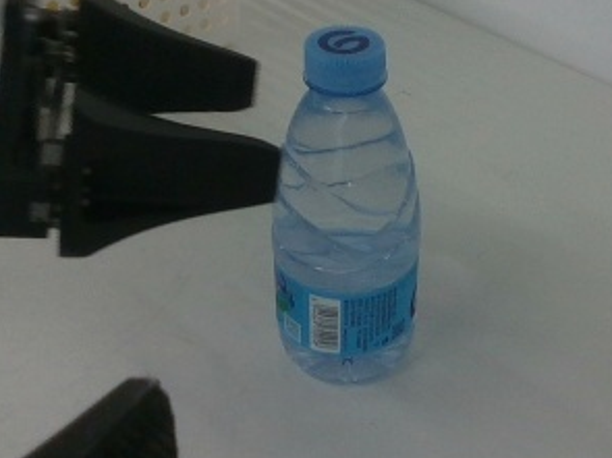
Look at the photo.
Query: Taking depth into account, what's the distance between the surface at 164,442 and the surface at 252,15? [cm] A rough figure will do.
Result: About 65cm apart.
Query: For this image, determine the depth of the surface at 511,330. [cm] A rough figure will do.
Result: The depth is 46cm.
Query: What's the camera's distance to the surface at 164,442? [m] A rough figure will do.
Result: The surface at 164,442 sits about 0.12m away.
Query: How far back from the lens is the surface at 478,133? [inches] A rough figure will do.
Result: About 24in.
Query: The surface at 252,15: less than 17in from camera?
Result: No
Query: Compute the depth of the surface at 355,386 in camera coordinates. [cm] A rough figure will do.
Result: Its depth is about 43cm.
